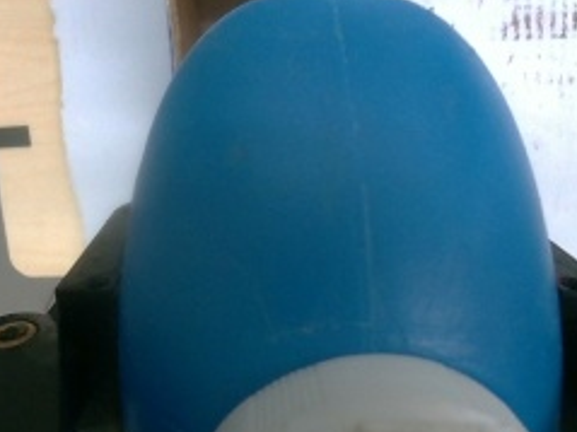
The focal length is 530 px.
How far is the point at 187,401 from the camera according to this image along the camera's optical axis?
0.066m

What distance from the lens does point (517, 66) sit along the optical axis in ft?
1.628

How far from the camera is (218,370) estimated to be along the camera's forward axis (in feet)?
0.214

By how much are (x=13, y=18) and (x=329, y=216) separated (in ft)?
1.780

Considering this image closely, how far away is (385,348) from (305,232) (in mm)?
17

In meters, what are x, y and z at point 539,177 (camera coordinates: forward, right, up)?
(0.526, 0.245, 0.038)

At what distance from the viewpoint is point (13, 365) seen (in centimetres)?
6.6

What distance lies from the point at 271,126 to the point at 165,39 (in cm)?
46.2

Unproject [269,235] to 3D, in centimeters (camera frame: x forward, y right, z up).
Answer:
(6.9, -0.3, -0.2)

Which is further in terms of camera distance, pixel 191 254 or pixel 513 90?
pixel 513 90

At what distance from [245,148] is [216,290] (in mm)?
20

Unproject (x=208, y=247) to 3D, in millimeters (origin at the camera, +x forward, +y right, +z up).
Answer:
(70, -11, -4)

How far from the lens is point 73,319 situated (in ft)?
0.259

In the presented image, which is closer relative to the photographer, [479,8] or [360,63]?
[360,63]

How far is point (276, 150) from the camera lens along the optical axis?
7.2 cm

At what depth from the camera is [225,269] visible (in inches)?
2.70

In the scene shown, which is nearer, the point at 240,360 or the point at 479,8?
the point at 240,360

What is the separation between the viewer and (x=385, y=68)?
0.078 metres

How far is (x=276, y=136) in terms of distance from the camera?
7.3 centimetres
